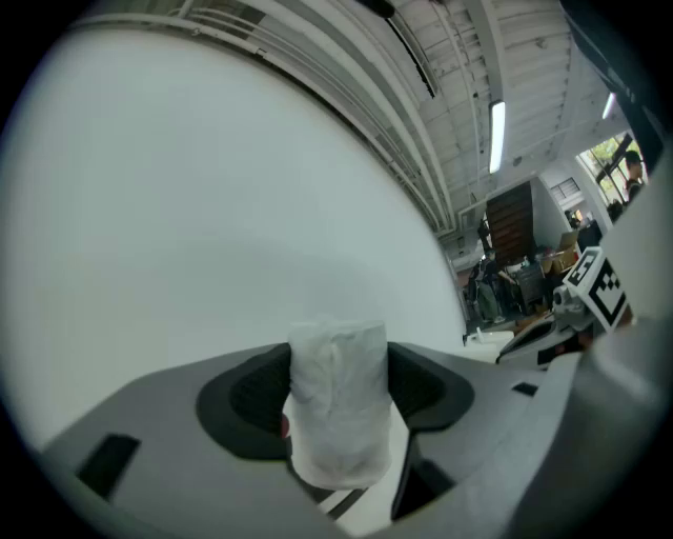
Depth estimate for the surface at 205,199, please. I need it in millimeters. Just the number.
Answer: 160
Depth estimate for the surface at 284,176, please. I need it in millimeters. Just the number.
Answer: 287
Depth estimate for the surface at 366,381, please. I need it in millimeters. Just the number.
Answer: 73
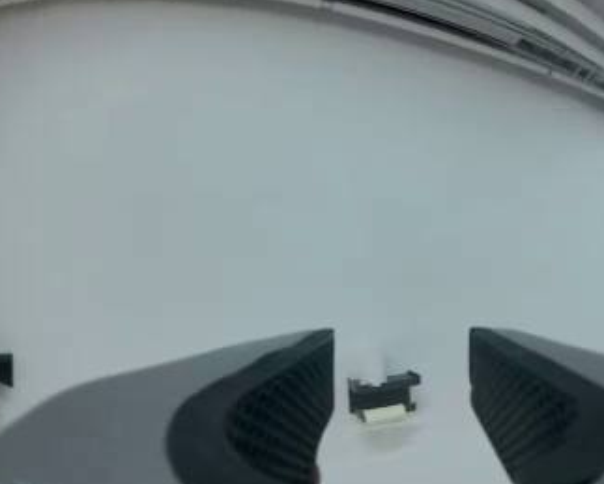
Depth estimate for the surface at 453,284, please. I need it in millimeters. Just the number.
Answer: 767
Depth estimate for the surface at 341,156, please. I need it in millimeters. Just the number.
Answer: 852
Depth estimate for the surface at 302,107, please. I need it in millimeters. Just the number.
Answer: 887
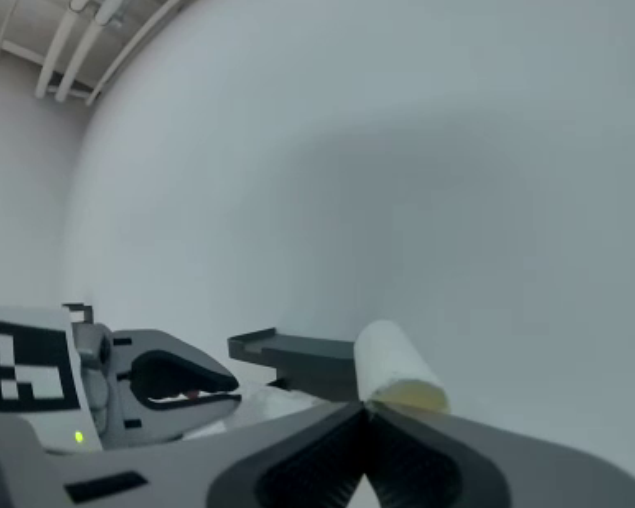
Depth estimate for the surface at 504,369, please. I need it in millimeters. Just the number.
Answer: 196
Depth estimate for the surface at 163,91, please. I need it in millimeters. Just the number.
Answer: 713
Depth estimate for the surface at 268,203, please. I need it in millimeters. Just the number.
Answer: 381
